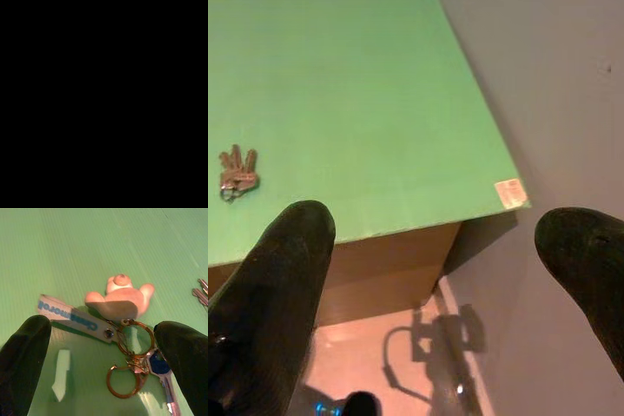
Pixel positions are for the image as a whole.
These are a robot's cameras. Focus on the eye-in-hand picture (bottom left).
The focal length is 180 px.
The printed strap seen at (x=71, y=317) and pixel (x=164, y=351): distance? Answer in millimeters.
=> Roughly 64 mm
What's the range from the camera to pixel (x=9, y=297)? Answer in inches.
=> Roughly 5.9 in
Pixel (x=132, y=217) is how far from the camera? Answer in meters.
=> Roughly 0.199 m
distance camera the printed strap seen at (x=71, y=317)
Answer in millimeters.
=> Roughly 124 mm
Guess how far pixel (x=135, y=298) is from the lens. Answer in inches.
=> Roughly 5.0 in
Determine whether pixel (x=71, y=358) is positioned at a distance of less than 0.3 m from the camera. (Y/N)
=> Y
